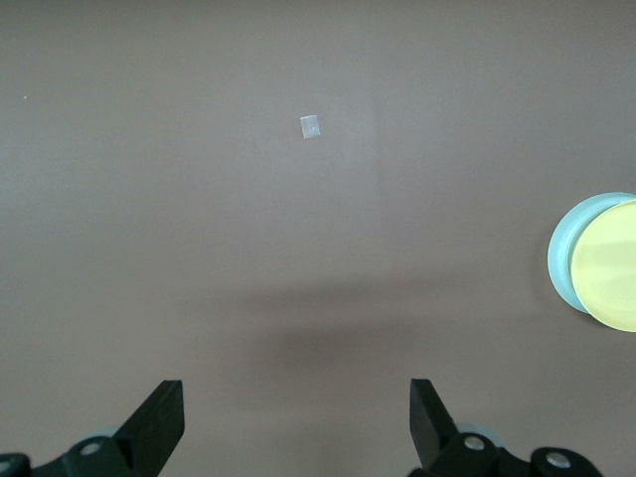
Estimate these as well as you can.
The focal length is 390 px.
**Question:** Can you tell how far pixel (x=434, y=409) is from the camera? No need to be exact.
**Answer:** The camera is 12 centimeters from pixel (x=434, y=409).

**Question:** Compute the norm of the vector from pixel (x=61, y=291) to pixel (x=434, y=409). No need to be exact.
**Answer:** It's about 65 centimeters.

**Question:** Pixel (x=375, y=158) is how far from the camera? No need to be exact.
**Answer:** Close to 55 centimeters.

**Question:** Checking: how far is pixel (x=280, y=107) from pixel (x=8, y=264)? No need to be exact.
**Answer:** Looks like 48 centimeters.

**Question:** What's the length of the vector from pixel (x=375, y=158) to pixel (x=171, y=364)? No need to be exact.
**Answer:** Roughly 44 centimeters.

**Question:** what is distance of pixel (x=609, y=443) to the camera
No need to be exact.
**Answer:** The depth is 59 centimeters.

